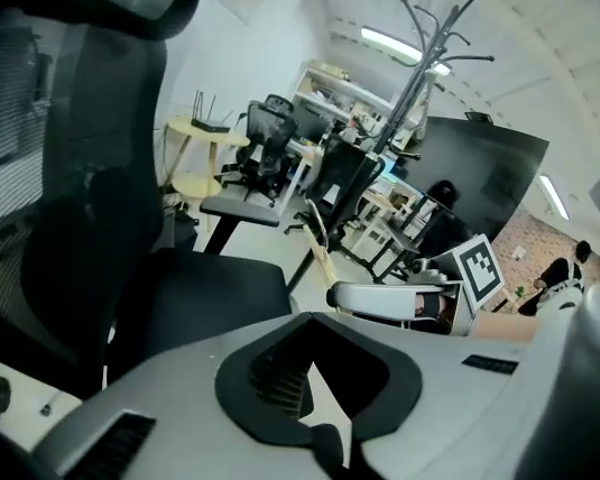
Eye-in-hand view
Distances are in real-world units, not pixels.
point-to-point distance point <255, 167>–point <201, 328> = 1.53m
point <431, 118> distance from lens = 1.09m
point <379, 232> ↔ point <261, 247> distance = 2.04m
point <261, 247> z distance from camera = 1.45m
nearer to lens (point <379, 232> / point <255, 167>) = point <255, 167>
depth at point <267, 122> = 1.32m
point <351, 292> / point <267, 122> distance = 1.65m
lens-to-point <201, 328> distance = 0.38m
